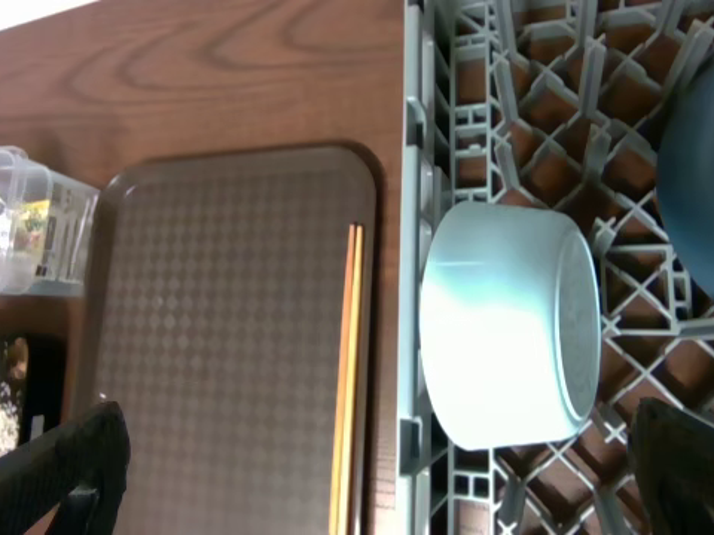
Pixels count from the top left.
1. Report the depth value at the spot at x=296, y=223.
16.6 inches.
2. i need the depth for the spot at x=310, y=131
17.0 inches.
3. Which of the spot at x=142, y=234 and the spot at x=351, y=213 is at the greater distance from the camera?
The spot at x=142, y=234.
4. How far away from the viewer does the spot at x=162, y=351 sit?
17.8 inches.
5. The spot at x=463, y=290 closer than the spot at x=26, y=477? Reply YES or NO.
NO.
